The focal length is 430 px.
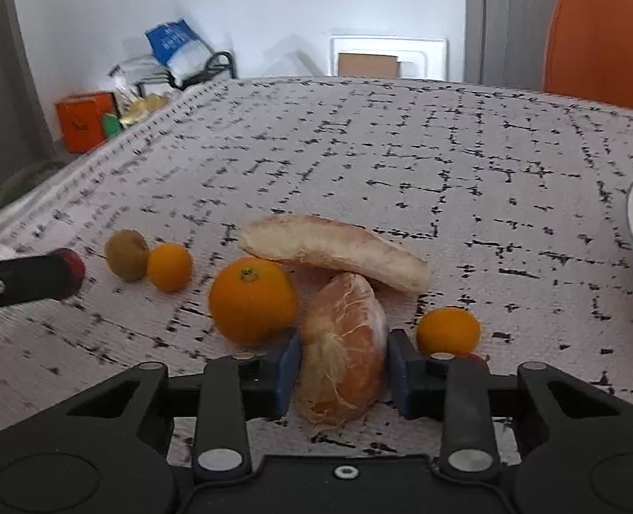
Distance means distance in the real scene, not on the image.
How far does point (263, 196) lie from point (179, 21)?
72.56 inches

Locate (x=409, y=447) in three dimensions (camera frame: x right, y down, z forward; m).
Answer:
(0.031, 0.067, 0.136)

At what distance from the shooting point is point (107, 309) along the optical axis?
0.204 metres

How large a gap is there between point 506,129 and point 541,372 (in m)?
0.283

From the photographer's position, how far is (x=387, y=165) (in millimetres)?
276

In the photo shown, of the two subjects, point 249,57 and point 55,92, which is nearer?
point 249,57

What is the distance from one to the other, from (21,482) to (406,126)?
0.334 metres

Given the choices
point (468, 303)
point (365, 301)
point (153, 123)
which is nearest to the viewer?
point (365, 301)

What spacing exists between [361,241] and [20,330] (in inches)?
7.55

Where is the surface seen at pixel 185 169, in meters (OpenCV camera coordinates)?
(-0.100, -0.065, 0.309)

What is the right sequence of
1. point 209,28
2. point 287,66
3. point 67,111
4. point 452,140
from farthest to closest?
point 67,111
point 209,28
point 287,66
point 452,140

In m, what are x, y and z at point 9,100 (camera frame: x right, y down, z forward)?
(-1.846, -0.888, 1.919)

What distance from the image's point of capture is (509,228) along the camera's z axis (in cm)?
21.6

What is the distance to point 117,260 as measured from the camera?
0.211m

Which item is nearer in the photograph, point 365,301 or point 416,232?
point 365,301

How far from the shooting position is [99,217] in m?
0.269

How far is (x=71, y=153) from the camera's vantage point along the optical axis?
2265 millimetres

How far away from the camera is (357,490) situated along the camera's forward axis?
0.173 ft

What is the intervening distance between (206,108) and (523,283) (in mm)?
359

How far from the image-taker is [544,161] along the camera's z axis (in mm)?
266

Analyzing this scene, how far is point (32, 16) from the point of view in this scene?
1.809 meters

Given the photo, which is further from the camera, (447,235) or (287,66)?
(287,66)

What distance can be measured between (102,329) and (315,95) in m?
0.315
